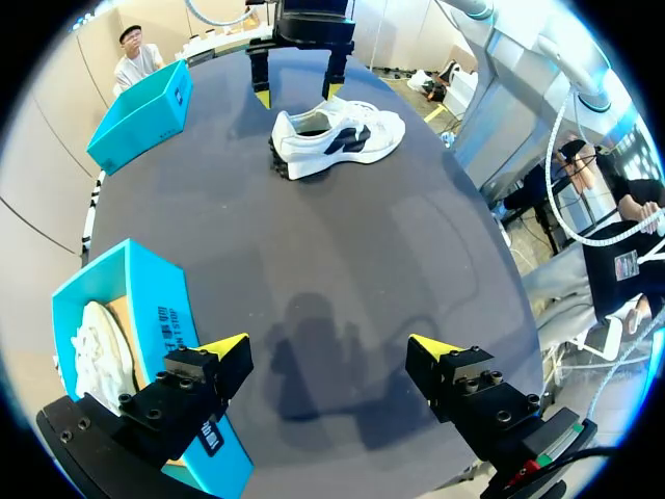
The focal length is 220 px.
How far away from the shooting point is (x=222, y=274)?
0.324 metres

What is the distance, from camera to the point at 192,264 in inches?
12.76

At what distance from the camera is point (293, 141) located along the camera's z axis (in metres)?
0.332

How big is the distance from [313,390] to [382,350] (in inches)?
4.74

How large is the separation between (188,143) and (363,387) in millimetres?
637

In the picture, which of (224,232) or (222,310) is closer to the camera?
(222,310)

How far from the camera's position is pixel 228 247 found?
13.33 inches

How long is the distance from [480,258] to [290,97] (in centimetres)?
61.6

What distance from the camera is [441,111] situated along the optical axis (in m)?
1.792

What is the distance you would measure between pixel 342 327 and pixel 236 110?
1.920 feet

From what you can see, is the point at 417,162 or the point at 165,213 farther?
the point at 417,162

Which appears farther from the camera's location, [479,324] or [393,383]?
[479,324]

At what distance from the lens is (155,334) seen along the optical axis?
18.6 cm

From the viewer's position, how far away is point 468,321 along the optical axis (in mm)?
326

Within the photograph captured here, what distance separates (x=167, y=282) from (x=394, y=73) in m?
3.093

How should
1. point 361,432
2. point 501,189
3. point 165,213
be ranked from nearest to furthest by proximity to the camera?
point 361,432 < point 165,213 < point 501,189

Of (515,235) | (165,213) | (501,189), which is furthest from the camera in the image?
(515,235)

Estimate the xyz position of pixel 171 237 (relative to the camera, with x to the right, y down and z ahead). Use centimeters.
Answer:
(-29.9, -3.2, 33.6)

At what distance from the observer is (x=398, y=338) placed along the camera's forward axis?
312 millimetres

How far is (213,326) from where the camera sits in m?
0.296

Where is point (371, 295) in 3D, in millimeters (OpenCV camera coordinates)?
(63, 63, 332)

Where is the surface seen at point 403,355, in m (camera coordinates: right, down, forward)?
(0.114, 0.156, 0.304)

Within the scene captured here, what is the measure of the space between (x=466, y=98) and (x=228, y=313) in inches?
102.11
